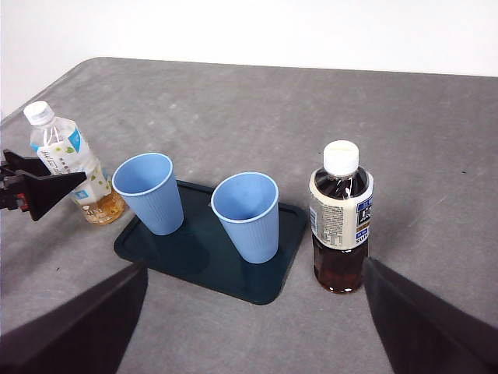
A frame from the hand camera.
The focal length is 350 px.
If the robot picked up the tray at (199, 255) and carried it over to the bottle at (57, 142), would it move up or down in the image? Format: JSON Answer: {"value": "up"}
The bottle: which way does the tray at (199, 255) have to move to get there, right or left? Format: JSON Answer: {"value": "left"}
